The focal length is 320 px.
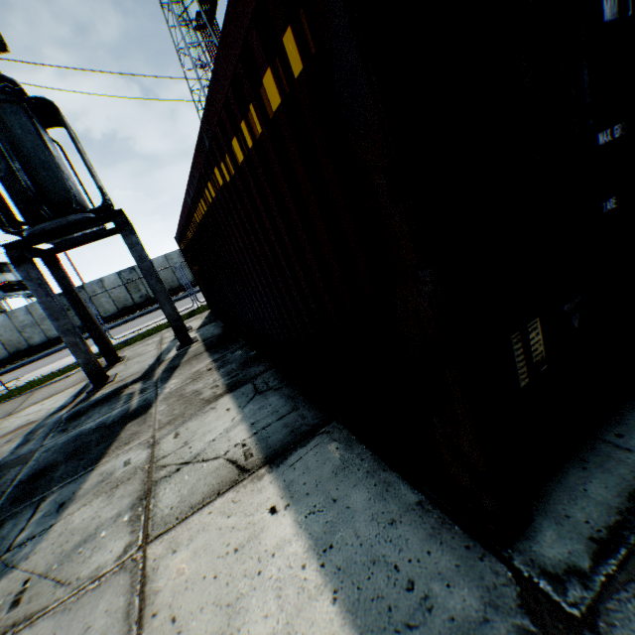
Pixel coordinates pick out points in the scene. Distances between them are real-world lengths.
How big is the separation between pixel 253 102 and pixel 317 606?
9.44ft

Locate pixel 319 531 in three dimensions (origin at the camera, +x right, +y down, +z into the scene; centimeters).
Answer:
(2, 142, 211)

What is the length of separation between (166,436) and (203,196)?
10.6 feet

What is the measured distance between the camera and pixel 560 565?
1.50 m

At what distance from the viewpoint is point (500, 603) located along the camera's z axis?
1.45 m

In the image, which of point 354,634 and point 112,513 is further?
point 112,513

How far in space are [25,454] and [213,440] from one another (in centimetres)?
421

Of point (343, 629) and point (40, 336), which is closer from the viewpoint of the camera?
point (343, 629)

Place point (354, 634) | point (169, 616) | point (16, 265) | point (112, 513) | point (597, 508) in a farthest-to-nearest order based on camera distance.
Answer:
point (16, 265) → point (112, 513) → point (169, 616) → point (597, 508) → point (354, 634)

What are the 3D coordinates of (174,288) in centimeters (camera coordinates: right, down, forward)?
(-1195, -244, 2645)

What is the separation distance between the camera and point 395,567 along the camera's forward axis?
5.74 feet

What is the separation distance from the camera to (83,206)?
758 centimetres

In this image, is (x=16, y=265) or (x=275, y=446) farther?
(x=16, y=265)

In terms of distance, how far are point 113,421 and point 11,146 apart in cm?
593

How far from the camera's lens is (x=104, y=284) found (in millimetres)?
24359

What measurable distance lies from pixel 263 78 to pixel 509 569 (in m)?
2.79

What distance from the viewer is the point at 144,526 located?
2.75 metres

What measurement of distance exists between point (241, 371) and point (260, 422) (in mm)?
1801

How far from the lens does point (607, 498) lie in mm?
1683

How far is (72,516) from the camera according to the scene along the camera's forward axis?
326 cm

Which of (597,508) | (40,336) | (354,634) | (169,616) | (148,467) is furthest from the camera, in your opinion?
(40,336)

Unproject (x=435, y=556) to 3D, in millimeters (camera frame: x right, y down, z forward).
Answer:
(639, 1298, 1727)

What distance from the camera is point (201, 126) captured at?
9.64 feet
